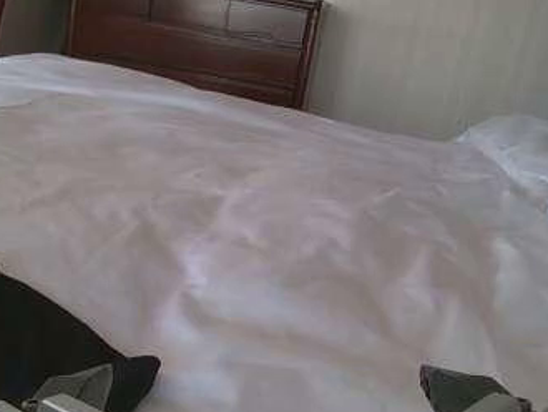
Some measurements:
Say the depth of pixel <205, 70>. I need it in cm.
Depth: 294.3 centimeters.
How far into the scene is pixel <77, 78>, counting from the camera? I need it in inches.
Roughly 49.9 inches from the viewpoint.
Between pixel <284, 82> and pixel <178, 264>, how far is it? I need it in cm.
That's roughly 244.7 centimeters.
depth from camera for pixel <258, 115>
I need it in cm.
That's 125.6 centimeters.
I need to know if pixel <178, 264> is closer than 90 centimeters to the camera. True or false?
True.
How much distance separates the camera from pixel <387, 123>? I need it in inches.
About 132.7 inches from the camera.
